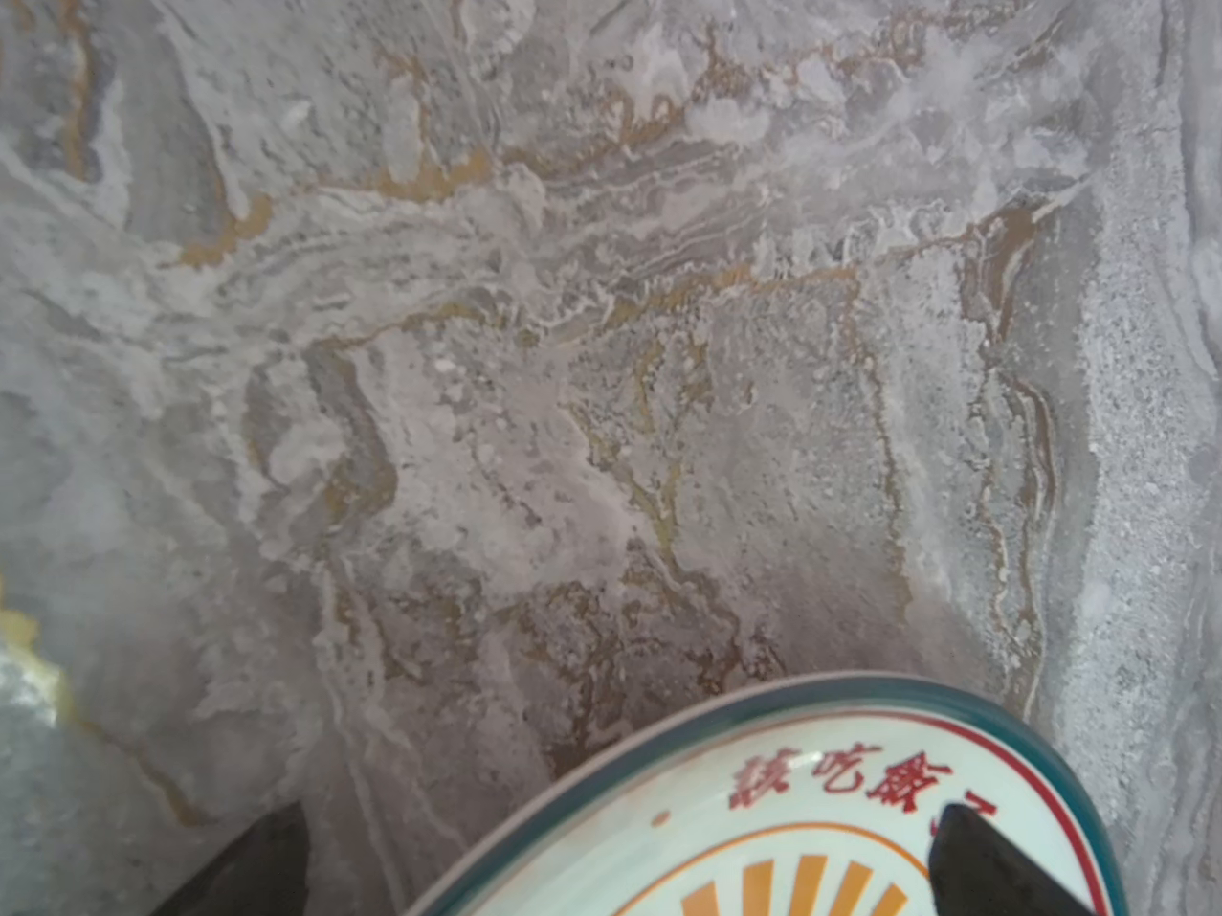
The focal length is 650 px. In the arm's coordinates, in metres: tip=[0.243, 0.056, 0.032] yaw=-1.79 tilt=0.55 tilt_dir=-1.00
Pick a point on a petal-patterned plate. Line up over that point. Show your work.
Petal-patterned plate: at (782, 849)
Spot straight below the gripper: (562, 768)
Error right in the picture ≈ 0.037 m
Error up in the picture ≈ -0.014 m
Picture right, in the arm's axes = (cos(yaw), sin(yaw)) = (cos(-1.79), sin(-1.79)) = (-0.217, -0.976)
Picture up, in the arm's axes = (-sin(yaw), cos(yaw)) = (0.976, -0.217)
Move = error right × picture right + error up × picture up = 0.037 × (-0.217, -0.976) + (-0.014) × (0.976, -0.217) = (-0.022, -0.033) m
Goal = tip + move = (0.243, 0.056) + (-0.022, -0.033) = (0.221, 0.023) m
Distance to move = √((-0.022)² + (-0.033)²) = 0.040 m
Lined up before the move (within 0.02 m)? 0.040 ≥ 0.02, so no
